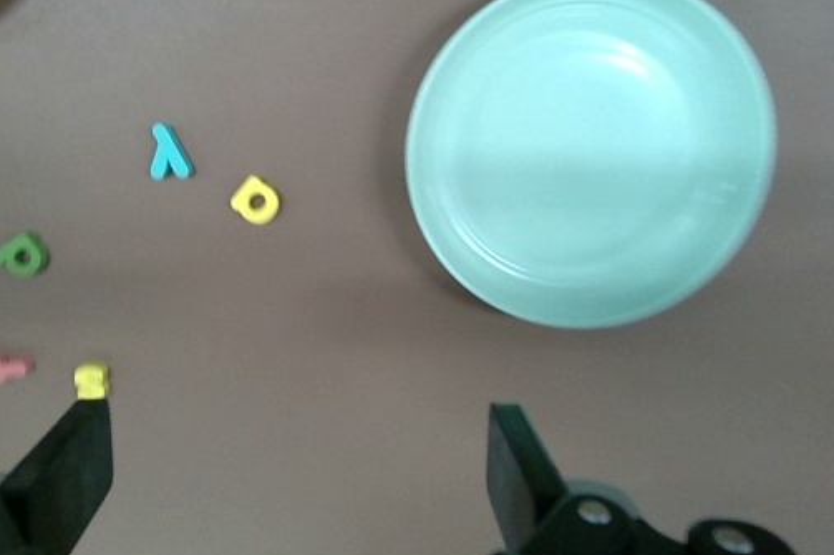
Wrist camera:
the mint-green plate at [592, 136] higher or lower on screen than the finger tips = higher
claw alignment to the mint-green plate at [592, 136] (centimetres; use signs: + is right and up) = (15.5, 6.3)
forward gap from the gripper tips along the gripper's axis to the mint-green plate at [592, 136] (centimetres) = 21.4
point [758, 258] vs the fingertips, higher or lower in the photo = higher
